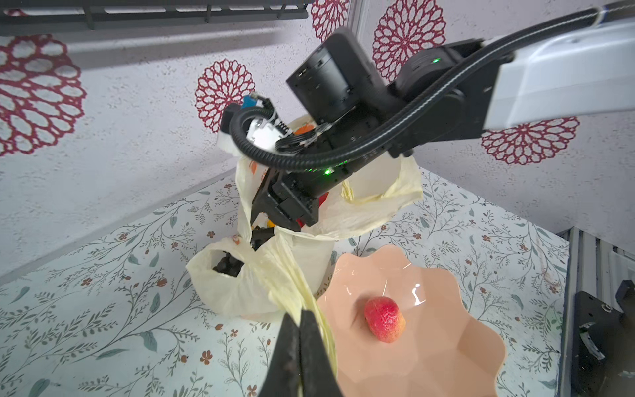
I want to know how far the table @ (103, 310) is from the spot at (398, 359). Give it in mm. 464mm
Estimate the distance between the camera and the table @ (103, 310). Give it in mm. 354mm
Which of the two, the spot at (390, 98) or the spot at (179, 138), is further from the camera? the spot at (179, 138)
